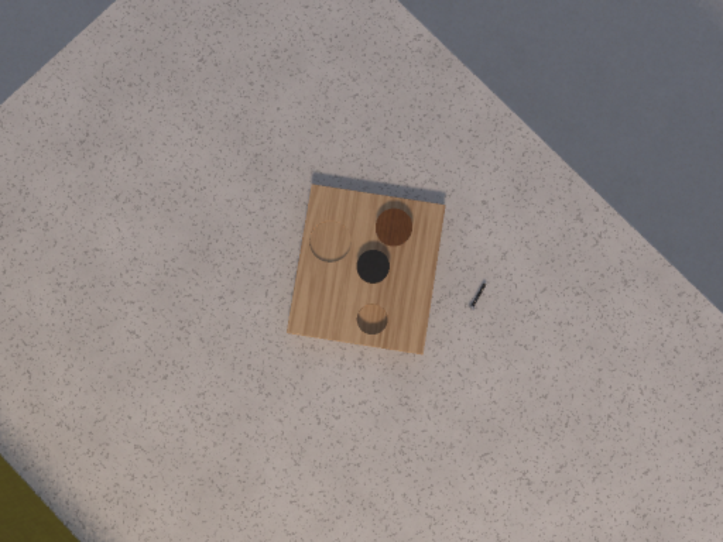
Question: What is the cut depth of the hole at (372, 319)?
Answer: about 0.5 inches

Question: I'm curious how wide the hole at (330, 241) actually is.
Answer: about 1.6 inches

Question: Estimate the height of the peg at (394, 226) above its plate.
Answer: about 0.4 inches

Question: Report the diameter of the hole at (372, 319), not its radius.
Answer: about 1.2 inches

